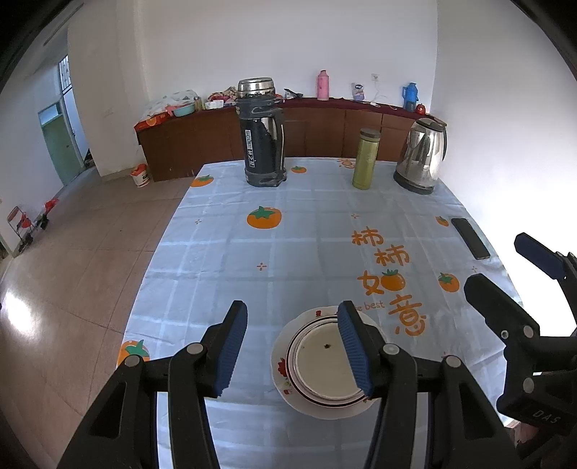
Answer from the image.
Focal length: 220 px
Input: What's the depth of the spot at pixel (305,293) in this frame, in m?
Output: Maybe 0.412 m.
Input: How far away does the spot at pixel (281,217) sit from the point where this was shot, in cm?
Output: It's about 56.4 cm away.
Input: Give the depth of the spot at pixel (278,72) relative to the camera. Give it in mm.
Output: About 1889 mm.
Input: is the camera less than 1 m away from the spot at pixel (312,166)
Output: yep
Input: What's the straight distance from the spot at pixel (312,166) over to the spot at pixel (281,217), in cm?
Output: It's about 30.8 cm.
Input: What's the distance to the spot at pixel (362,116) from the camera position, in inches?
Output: Roughly 74.5 in from the viewpoint.
